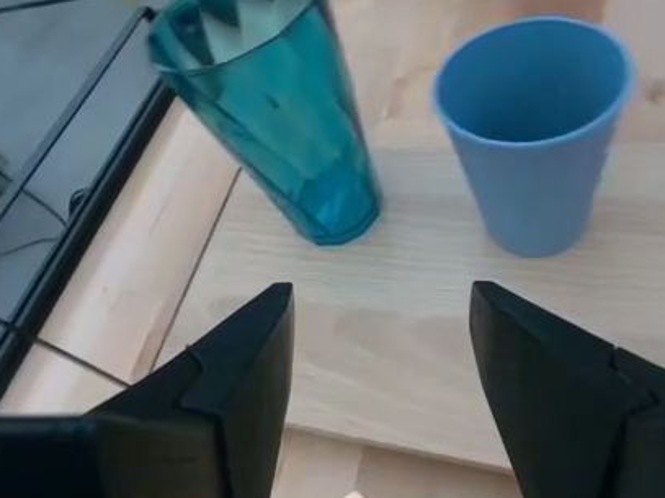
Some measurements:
Which of the gripper's sides, left or right, faces away from the teal tumbler from the wrist camera's view?
=> right
Would pushing the teal tumbler toward the gripper mean moving it leftward in the camera's view?
=> no
